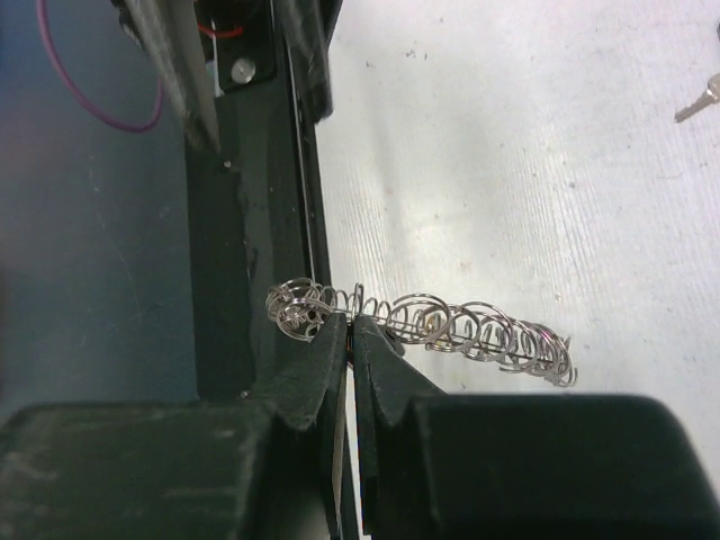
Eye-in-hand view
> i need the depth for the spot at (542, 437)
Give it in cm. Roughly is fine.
3 cm
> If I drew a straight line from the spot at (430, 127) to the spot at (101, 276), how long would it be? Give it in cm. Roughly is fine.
41 cm
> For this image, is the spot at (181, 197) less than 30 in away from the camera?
Yes
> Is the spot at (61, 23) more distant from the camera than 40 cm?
Yes
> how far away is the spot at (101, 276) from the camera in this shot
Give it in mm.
518 mm
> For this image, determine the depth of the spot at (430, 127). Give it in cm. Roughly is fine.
41 cm
